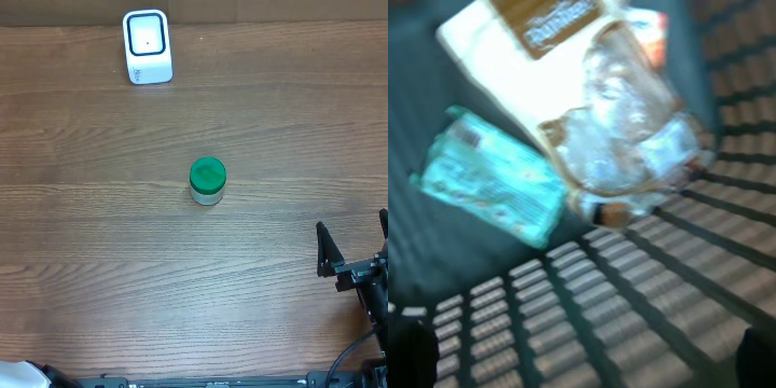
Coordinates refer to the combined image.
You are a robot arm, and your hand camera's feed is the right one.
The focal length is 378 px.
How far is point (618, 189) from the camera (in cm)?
33.0
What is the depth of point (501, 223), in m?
0.317
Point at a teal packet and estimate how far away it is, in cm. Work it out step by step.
Position in the image: (489, 175)
Endpoints: (432, 144), (558, 213)
Size in pixels = sqrt((558 - 432)^2 + (213 - 144)^2) = 144 px
Actual size: about 11.9 cm
Distance from the camera = focal length * actual size / size in pixels = 378 * 11.9 / 144 = 31.2 cm
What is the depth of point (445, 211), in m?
0.324
